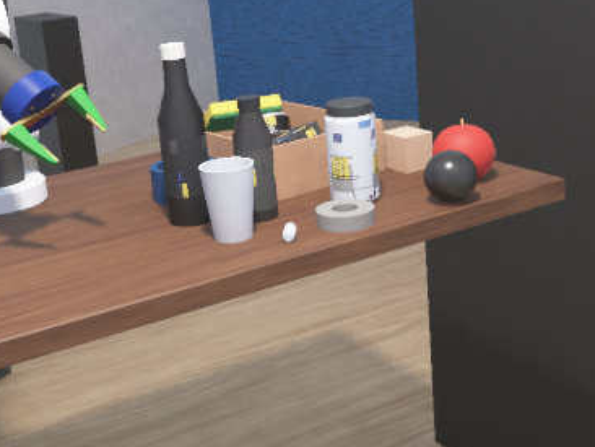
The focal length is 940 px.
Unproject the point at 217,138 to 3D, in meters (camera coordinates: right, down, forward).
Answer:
(-0.116, -0.122, 1.347)

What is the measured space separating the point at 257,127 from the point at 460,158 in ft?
0.834

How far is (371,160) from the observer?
1.207m

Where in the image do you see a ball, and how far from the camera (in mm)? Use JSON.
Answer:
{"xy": [451, 176], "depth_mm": 1166}

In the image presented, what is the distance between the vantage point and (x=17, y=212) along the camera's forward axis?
1317 mm

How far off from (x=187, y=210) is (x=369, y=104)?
26.8 cm

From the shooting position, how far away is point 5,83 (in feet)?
3.569

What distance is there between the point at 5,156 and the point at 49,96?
251 mm

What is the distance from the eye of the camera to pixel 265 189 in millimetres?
1180

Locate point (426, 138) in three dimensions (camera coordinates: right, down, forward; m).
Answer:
(0.184, -0.121, 1.349)

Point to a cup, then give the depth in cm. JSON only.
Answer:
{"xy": [230, 197], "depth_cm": 110.0}

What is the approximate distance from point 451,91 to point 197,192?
76.3 cm

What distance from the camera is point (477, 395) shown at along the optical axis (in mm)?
1953

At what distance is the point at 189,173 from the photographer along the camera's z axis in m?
1.174

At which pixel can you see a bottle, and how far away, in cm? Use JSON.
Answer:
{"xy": [181, 142], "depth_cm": 116.0}

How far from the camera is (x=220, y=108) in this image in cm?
142.8

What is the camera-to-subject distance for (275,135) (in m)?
1.444
